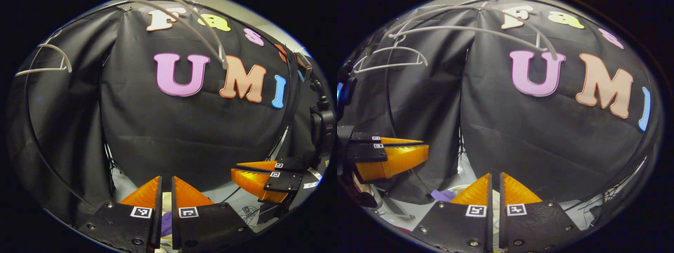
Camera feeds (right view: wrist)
Check whether the distance from the camera to the spot at 431,109 exceeds 30 centimetres. (yes/no) Yes
Which object lies further away from the lens, the spot at 443,88 or the spot at 533,177? spot at 533,177
depth of the spot at 574,112
In cm, please. Just the number. 45.8
